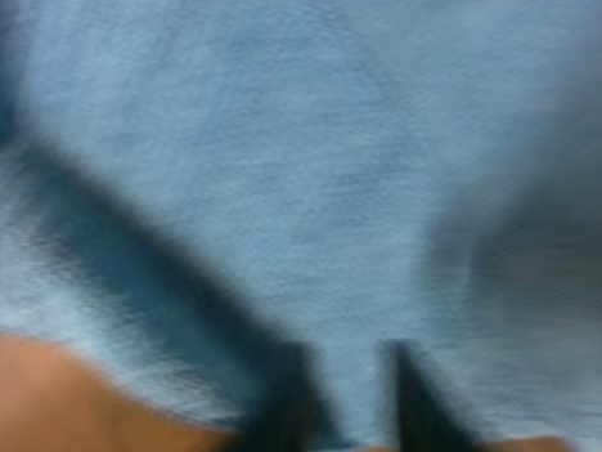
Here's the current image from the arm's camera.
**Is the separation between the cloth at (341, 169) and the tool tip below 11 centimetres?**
yes

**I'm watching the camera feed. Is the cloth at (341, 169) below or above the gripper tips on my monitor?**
above

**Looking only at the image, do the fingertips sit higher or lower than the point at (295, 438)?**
higher

